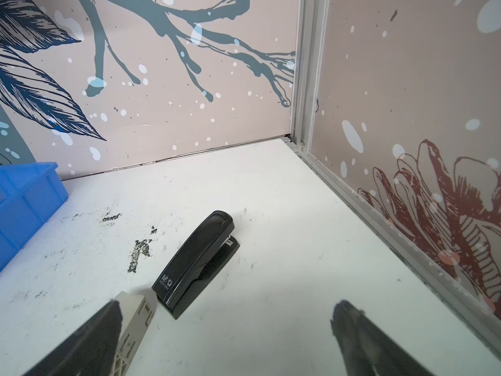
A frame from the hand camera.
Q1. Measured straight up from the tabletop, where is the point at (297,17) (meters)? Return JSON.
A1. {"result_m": 0.201}

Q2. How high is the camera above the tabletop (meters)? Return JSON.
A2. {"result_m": 0.208}

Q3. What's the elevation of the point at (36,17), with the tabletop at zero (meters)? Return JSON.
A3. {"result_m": 0.239}

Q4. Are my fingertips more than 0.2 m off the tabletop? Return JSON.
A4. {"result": false}

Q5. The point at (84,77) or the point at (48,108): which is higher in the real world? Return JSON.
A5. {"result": "point at (84,77)"}

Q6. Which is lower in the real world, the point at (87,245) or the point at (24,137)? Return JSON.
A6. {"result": "point at (87,245)"}

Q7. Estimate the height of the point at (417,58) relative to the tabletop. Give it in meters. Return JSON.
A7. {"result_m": 0.157}

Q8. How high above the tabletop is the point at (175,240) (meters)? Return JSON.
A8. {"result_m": 0.000}

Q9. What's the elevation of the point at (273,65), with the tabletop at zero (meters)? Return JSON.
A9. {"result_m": 0.130}

